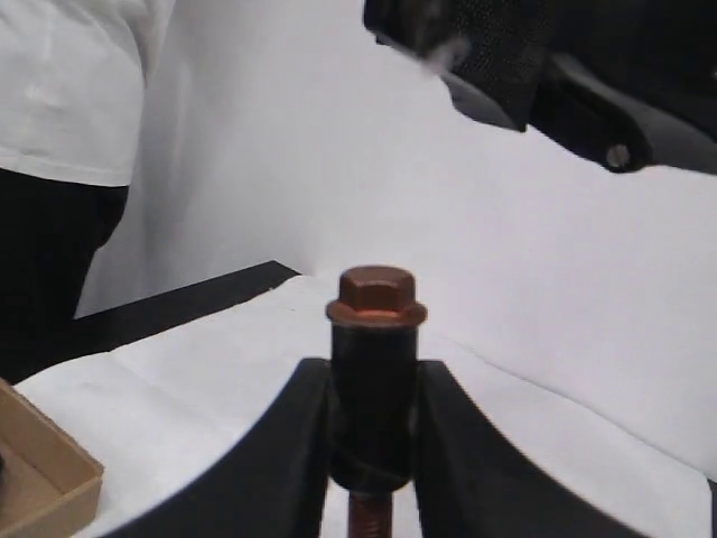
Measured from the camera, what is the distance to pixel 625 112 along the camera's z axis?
0.146m

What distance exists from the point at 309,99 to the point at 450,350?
387mm

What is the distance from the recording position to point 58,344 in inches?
22.24

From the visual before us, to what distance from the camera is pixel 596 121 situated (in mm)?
162

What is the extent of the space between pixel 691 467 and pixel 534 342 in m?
0.210

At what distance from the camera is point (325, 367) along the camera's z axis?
0.358 feet

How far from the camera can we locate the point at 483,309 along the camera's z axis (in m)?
0.696

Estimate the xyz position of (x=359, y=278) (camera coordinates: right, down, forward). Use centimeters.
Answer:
(0.0, 0.7, 10.7)

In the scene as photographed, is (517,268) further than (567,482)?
Yes

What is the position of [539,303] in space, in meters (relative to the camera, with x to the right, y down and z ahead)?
(0.213, 0.069, 0.657)

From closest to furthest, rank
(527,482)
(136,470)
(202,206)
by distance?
(527,482), (136,470), (202,206)

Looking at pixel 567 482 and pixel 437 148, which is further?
pixel 437 148

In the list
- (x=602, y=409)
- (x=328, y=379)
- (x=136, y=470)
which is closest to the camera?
(x=328, y=379)

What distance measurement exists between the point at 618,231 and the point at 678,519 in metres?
0.289

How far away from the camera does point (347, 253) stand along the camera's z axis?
2.572ft

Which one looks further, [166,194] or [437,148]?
[166,194]

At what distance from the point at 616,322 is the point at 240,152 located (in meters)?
0.566

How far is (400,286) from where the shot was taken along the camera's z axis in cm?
10.6

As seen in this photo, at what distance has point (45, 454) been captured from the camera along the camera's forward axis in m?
0.418

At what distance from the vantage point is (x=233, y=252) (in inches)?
35.52

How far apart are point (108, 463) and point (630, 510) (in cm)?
48.0

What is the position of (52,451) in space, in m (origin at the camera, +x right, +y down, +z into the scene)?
(-0.228, 0.153, 0.414)

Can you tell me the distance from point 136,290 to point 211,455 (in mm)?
655
